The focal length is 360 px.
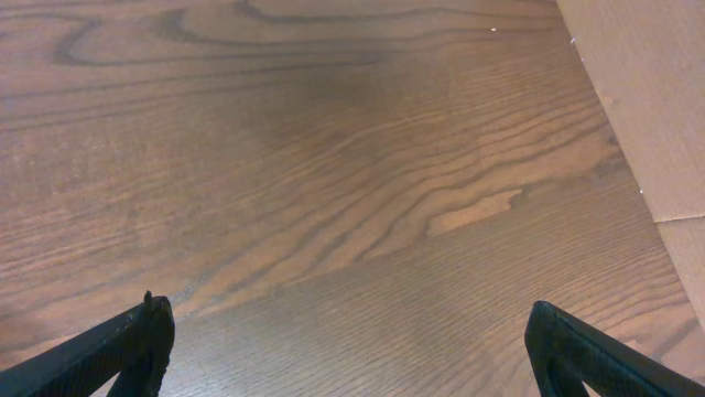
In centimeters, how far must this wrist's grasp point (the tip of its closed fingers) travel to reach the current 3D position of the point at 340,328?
24.1

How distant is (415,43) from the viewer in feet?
1.322

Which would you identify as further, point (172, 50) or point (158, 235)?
point (172, 50)

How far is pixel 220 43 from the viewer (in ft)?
1.164

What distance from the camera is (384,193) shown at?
356mm

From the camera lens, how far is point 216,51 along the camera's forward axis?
1.155ft

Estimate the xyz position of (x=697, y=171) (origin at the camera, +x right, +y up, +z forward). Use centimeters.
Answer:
(36.6, 2.7, 37.2)

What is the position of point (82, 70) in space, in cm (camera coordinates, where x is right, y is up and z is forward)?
(-24.2, 11.5, 32.1)

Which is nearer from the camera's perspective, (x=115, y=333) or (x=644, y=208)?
(x=115, y=333)

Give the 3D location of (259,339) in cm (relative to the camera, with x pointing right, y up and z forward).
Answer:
(-7.7, -12.2, 30.5)

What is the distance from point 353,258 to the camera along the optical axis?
0.336 metres

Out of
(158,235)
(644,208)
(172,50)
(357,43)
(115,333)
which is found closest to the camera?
(115,333)

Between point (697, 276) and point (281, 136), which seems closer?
point (281, 136)

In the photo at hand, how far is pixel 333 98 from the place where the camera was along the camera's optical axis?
0.367 meters

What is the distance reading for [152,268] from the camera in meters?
0.300

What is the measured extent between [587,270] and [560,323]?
14.83 inches

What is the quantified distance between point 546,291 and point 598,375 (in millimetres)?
348

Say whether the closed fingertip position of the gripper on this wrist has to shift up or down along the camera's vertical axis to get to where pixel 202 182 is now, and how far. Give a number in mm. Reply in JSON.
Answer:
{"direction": "up", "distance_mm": 48}

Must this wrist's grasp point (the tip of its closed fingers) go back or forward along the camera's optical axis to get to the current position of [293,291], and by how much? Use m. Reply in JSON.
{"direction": "forward", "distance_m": 0.224}

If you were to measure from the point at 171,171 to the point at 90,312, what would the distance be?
13.0 centimetres

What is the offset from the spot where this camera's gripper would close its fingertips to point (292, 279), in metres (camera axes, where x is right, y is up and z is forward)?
(-0.051, -0.039, 0.226)

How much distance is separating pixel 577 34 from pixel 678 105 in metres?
0.145

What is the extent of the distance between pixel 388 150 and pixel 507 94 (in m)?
0.169

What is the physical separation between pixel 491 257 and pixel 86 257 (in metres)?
0.371

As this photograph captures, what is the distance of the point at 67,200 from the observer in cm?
29.8

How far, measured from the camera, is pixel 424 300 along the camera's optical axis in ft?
1.122

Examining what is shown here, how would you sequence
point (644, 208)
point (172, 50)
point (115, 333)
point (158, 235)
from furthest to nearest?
point (644, 208), point (172, 50), point (158, 235), point (115, 333)
